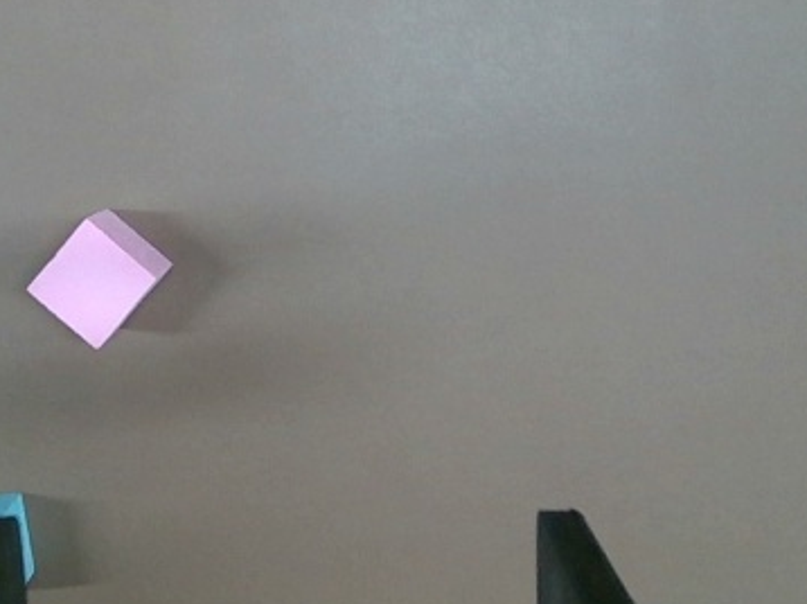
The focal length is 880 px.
- the pink block near (102, 271) lateral displacement: left 0.135m
